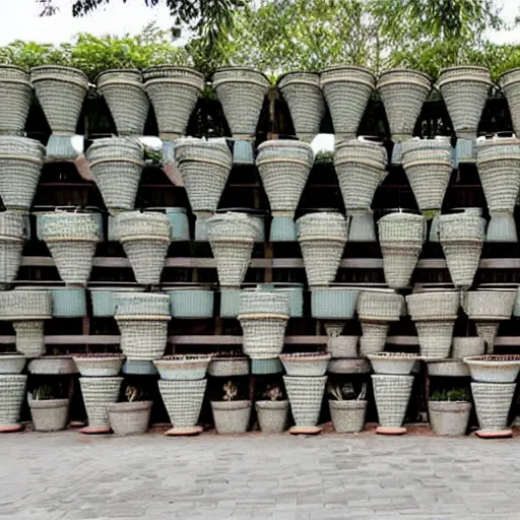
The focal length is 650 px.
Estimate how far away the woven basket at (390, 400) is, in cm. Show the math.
Edges: (392, 374), (392, 427)
Physical size ~ 36.4 cm
Size in the image = 427 - 374 = 53 px
Depth = focal length * physical size / size in the image = 650 * 36.4 / 53 = 446.4 cm
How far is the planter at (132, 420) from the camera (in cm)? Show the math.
Edges: (107, 415), (150, 415)
Physical size ~ 30.0 cm
Size in the image = 150 - 107 = 43 px
Depth = focal length * physical size / size in the image = 650 * 30.0 / 43 = 453.5 cm
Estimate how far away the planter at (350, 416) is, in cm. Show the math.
Edges: (329, 413), (366, 413)
Physical size ~ 25.4 cm
Size in the image = 366 - 329 = 37 px
Depth = focal length * physical size / size in the image = 650 * 25.4 / 37 = 446.2 cm
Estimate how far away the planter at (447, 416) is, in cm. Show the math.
Edges: (428, 409), (471, 409)
Physical size ~ 29.2 cm
Size in the image = 471 - 428 = 43 px
Depth = focal length * physical size / size in the image = 650 * 29.2 / 43 = 441.4 cm
